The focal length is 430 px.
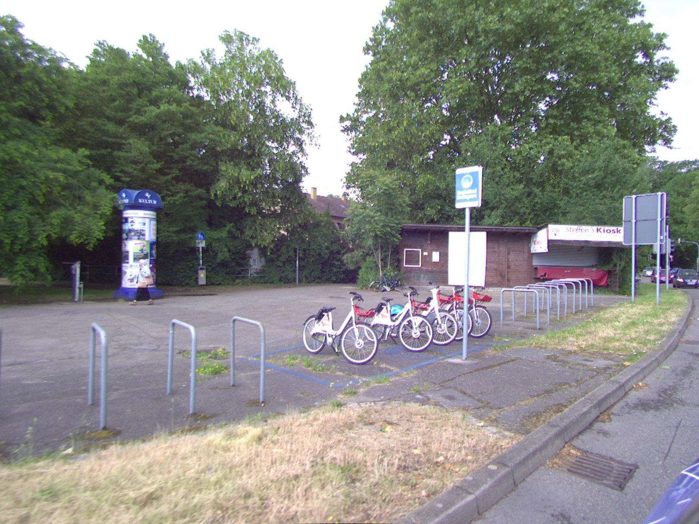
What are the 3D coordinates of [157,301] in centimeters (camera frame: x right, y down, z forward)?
(-713, 140, 1606)

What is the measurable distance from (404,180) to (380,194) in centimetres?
308

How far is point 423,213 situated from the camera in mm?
22597

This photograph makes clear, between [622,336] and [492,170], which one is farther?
[492,170]

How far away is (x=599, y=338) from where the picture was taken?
26.6 ft

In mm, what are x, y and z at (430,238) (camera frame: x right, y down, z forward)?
(3633, -1019, 19367)

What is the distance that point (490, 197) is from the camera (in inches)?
823

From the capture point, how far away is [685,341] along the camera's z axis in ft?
27.2

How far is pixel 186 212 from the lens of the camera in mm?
20211

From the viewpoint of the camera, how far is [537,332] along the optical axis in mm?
9499

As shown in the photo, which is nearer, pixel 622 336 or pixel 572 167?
pixel 622 336

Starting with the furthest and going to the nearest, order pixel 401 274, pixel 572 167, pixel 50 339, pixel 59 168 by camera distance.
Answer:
pixel 572 167 > pixel 401 274 > pixel 59 168 > pixel 50 339

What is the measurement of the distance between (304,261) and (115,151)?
502 inches

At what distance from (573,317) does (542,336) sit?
3.41m

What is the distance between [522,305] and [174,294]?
47.4ft

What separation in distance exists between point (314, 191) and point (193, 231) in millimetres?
30203

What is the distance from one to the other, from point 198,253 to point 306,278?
7651mm

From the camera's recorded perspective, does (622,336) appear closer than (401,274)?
Yes

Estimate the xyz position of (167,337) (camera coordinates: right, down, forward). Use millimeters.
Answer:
(-3785, 1513, 9026)

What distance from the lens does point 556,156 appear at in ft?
73.7

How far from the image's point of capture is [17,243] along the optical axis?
45.0ft

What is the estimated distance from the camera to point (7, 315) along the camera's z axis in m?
11.3

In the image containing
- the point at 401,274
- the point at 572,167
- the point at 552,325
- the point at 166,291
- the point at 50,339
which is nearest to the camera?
the point at 50,339
